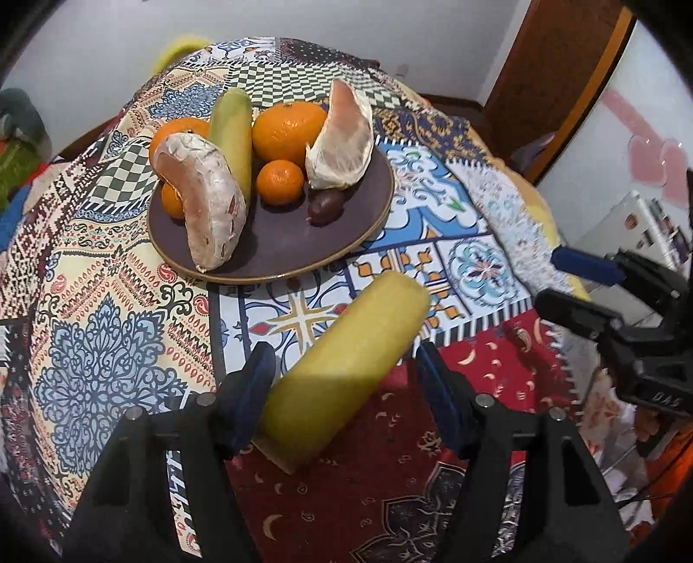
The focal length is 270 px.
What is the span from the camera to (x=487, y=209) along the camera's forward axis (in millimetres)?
235

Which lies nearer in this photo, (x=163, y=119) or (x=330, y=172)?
(x=330, y=172)

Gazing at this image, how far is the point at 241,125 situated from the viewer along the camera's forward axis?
0.520 feet

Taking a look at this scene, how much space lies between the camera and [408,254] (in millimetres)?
175

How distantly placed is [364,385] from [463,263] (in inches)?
4.76

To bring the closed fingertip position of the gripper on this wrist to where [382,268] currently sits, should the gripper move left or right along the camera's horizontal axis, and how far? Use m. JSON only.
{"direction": "right", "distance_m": 0.022}

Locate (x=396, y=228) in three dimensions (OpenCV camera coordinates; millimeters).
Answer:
(35, -36, 183)

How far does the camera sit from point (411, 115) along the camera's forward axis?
0.902ft

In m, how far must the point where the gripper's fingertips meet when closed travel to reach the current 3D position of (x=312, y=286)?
0.048

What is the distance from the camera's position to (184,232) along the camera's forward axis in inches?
6.33

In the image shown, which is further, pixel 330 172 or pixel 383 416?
pixel 330 172

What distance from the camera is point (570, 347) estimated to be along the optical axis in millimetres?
153

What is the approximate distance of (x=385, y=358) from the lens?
0.113 metres

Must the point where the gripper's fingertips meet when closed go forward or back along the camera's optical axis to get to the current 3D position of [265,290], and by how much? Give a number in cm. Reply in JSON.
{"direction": "forward", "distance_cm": 2.5}

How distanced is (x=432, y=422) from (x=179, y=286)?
0.552 ft

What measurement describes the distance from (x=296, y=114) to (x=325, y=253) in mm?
112

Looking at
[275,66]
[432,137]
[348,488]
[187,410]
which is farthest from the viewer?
[275,66]

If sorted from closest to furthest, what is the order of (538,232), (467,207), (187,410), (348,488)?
(187,410), (348,488), (467,207), (538,232)

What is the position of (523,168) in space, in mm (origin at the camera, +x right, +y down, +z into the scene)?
(1106, -697, 1301)

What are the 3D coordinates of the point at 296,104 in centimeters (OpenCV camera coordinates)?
(-4.0, -13.8, 17.4)

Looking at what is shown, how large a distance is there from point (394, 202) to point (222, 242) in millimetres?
129

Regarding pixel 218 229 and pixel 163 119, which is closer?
pixel 218 229

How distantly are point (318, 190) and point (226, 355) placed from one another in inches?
4.73

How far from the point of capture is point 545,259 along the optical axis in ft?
0.725

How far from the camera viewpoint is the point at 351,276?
16.2cm

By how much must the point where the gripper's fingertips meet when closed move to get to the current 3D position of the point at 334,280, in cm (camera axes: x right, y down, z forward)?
(-0.8, -3.4, 3.1)

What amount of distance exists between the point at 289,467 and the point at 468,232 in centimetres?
19.8
